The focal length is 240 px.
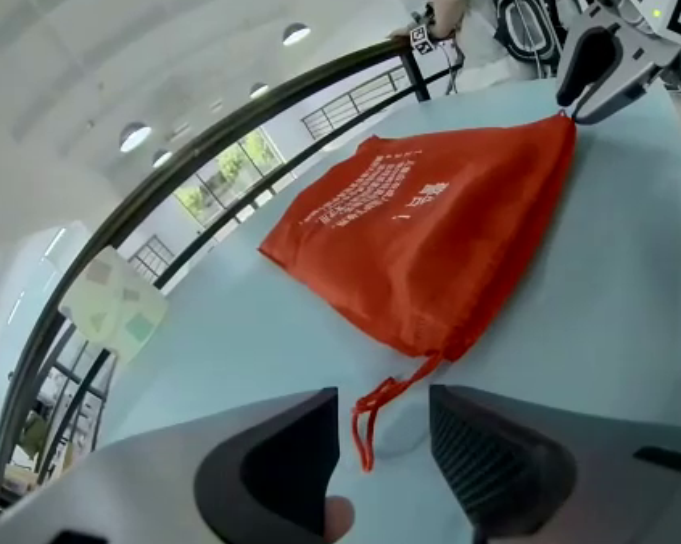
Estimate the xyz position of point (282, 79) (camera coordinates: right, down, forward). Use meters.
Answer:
(-1.615, -4.766, 5.165)

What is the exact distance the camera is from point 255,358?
20.8 cm

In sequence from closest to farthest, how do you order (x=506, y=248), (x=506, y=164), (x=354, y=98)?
(x=506, y=248) → (x=506, y=164) → (x=354, y=98)

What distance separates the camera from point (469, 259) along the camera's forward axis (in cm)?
13.0

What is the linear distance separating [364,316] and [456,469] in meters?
0.098

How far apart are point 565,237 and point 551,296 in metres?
0.051

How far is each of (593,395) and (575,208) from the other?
5.31 inches

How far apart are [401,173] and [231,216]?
0.623m

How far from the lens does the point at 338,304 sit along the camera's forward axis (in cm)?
17.5

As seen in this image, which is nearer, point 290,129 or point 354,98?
point 354,98

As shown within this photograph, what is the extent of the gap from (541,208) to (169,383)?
0.422m

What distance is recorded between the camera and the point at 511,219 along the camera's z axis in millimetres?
134

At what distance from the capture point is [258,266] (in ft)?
1.140

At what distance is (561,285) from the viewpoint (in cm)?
10.1

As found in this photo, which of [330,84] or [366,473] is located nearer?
[366,473]

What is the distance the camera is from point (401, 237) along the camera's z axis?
6.91 inches

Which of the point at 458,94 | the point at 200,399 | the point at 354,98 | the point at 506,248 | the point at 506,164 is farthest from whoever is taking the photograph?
the point at 354,98

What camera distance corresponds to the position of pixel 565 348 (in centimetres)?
8.2

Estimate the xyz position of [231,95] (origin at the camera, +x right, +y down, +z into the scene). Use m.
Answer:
(-2.620, -3.937, 4.698)

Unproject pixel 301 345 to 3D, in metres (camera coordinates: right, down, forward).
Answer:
(-0.031, 0.057, 0.187)

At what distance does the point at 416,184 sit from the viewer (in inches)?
8.86

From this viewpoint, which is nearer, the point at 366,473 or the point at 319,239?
the point at 366,473

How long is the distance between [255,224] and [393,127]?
414 mm
